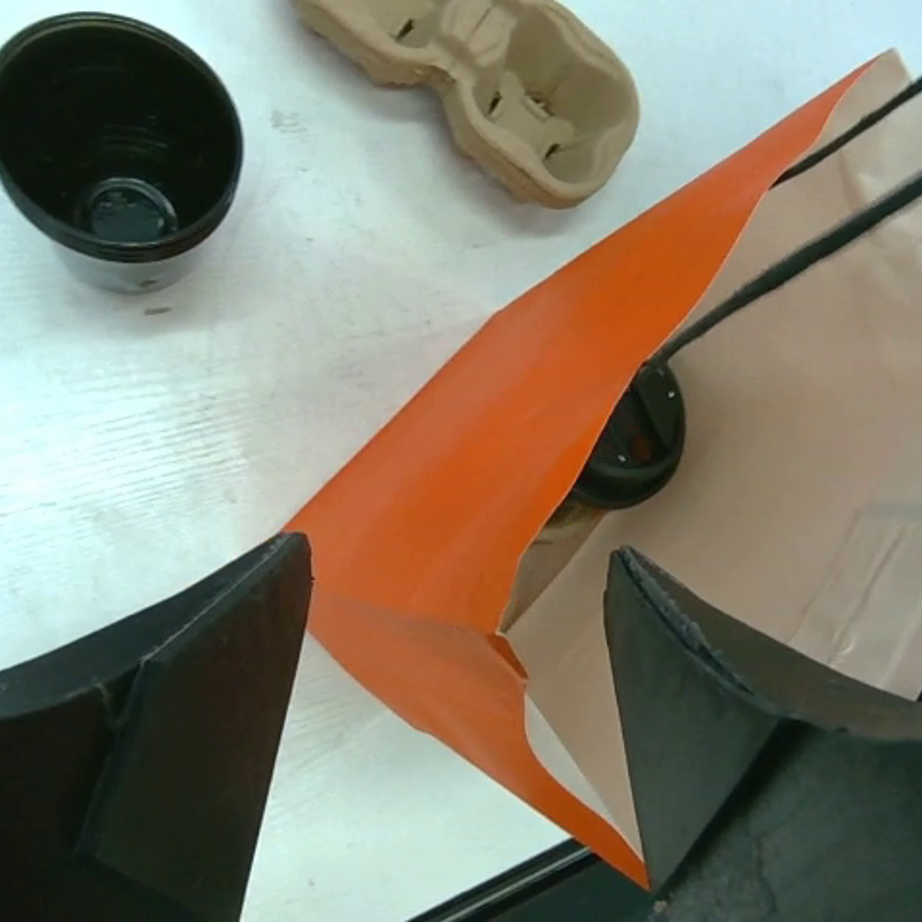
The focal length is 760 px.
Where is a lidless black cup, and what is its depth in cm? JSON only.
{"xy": [110, 125], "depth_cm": 32.9}
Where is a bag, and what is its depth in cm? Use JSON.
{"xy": [857, 404], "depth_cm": 29.7}
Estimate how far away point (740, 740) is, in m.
0.07
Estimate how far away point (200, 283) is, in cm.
39.1
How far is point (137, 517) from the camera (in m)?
0.37
